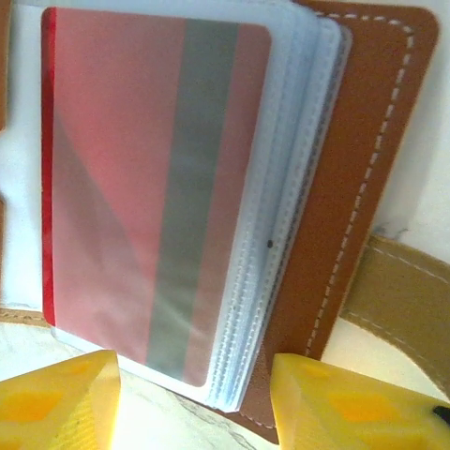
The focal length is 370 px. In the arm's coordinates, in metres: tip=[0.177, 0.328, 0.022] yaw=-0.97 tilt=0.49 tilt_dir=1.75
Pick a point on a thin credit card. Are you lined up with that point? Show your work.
Thin credit card: at (151, 97)
Where the gripper would land: (198, 368)
Error right in the picture ≈ -0.006 m
Error up in the picture ≈ 0.065 m
Picture right, in the arm's axes = (cos(yaw), sin(yaw)) = (cos(-0.97), sin(-0.97)) = (0.565, -0.825)
Picture up, in the arm's axes = (-sin(yaw), cos(yaw)) = (0.825, 0.565)
Move = error right × picture right + error up × picture up = -0.006 × (0.565, -0.825) + 0.065 × (0.825, 0.565) = (0.050, 0.042) m
New position = tip + move = (0.177, 0.328) + (0.050, 0.042) = (0.227, 0.370) m
Length of the move = √(0.050² + 0.042²) = 0.065 m
Lined up (within 0.02 m)? 0.065 ≥ 0.02, so no
